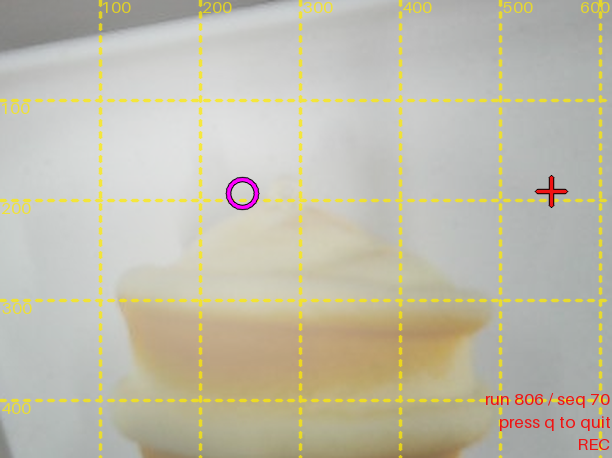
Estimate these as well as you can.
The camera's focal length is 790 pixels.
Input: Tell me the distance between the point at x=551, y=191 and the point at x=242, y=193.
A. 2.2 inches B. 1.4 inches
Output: A
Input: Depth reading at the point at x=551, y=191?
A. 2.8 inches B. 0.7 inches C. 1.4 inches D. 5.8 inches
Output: D
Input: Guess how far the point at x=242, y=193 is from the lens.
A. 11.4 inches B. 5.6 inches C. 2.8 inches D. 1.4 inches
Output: B
